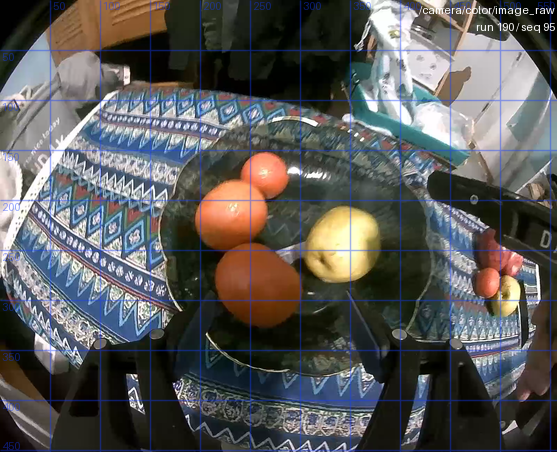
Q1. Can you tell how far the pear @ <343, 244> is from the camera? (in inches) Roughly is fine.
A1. 6 in.

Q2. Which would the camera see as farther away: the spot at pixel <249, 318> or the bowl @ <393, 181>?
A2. The bowl @ <393, 181>.

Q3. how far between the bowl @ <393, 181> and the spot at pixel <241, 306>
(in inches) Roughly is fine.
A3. 8 in.

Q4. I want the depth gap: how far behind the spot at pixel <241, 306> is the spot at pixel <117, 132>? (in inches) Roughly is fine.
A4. 4 in.

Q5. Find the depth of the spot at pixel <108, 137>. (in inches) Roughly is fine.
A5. 9 in.

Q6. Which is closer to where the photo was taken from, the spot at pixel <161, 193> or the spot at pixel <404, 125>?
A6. The spot at pixel <161, 193>.

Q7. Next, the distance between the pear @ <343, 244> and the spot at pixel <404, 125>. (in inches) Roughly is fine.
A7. 15 in.

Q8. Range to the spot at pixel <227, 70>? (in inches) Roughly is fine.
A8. 15 in.

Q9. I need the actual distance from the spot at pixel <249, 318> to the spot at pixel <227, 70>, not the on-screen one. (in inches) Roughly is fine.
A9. 20 in.

